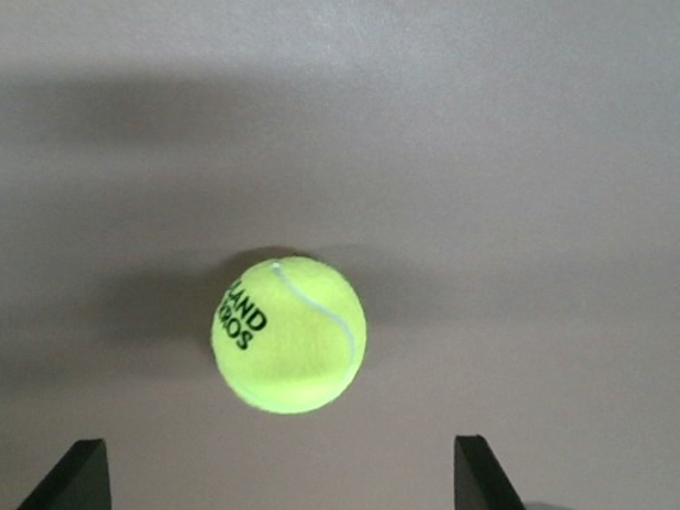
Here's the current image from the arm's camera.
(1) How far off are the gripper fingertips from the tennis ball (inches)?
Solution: It's 2.9 inches.
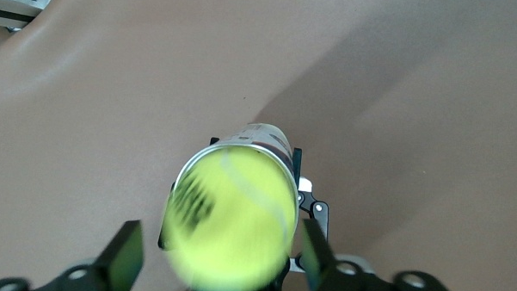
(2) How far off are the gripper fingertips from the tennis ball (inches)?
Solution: It's 0.6 inches.
